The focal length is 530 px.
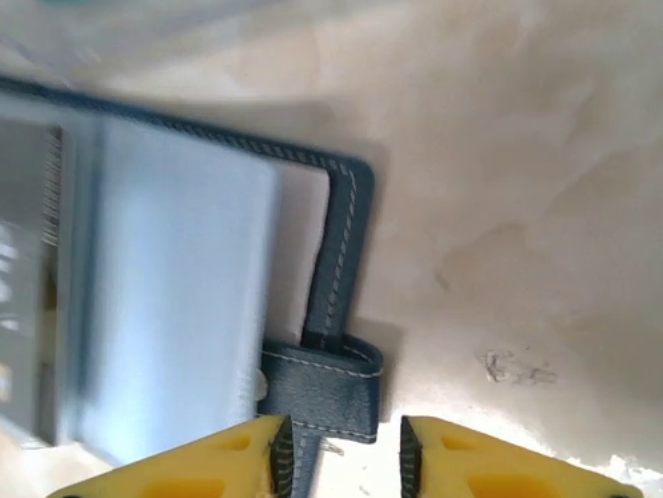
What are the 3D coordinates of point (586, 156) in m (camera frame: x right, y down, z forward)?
(0.049, -0.018, 0.099)

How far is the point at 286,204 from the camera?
0.411 ft

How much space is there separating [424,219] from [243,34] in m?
0.062

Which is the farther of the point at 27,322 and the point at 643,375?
the point at 27,322

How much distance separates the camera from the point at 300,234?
0.411ft

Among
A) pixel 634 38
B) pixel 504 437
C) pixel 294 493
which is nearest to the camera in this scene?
pixel 634 38

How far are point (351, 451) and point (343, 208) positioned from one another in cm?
6.0

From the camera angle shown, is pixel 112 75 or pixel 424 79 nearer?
pixel 424 79

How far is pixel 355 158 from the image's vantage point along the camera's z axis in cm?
11.8

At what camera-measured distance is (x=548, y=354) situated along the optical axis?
0.352 feet

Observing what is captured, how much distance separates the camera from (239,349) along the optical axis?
12.0 cm

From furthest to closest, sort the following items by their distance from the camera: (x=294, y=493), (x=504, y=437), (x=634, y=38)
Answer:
(x=294, y=493)
(x=504, y=437)
(x=634, y=38)

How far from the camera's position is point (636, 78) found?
0.094 meters

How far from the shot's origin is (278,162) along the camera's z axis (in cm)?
12.5

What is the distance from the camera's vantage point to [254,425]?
86 mm

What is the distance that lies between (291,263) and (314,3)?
0.195 ft

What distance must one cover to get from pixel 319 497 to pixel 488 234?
0.263 ft

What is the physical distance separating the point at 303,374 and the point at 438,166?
0.187 feet

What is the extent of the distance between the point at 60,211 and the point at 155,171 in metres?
0.031

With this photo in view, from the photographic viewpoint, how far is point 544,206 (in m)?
0.104

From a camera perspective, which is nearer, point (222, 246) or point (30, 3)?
point (222, 246)

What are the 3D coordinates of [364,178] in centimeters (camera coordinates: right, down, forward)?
(0.7, -1.6, 11.7)

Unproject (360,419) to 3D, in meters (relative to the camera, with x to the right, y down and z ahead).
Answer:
(0.007, 0.039, 0.122)
